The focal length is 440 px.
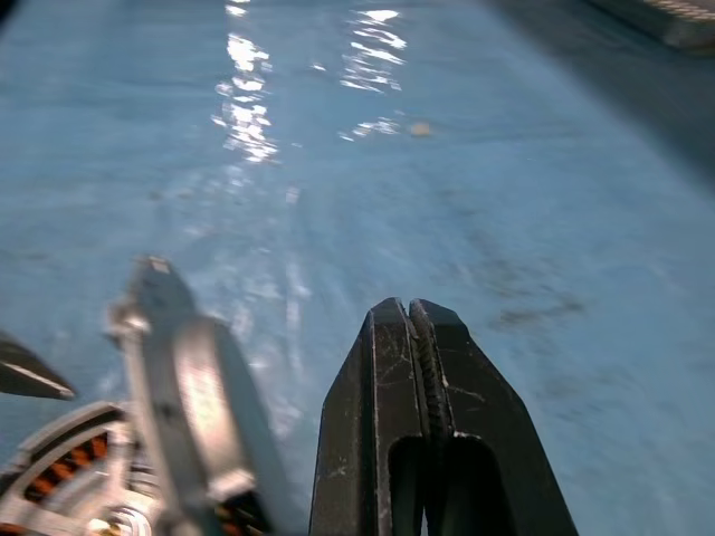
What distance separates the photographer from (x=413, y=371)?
71mm

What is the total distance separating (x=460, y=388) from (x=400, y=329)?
1.7cm

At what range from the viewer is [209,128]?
350mm

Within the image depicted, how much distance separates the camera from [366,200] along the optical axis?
297mm

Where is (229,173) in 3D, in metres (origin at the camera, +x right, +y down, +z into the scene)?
(-0.088, -0.068, 0.311)

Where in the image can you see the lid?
(180, 379)

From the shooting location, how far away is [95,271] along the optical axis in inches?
9.68

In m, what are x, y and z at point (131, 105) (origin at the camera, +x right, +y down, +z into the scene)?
(-0.191, -0.141, 0.374)

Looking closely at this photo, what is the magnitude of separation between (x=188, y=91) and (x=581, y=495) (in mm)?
411

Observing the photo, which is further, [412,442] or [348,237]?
[348,237]

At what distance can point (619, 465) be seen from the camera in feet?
0.615

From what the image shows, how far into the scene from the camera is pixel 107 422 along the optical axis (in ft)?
0.513

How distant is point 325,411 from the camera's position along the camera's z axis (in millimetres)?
70

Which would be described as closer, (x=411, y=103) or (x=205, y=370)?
(x=205, y=370)

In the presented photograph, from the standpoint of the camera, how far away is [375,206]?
0.293 m

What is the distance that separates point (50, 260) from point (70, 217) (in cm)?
3.8

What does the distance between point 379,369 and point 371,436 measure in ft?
0.039

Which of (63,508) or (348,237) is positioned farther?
(348,237)
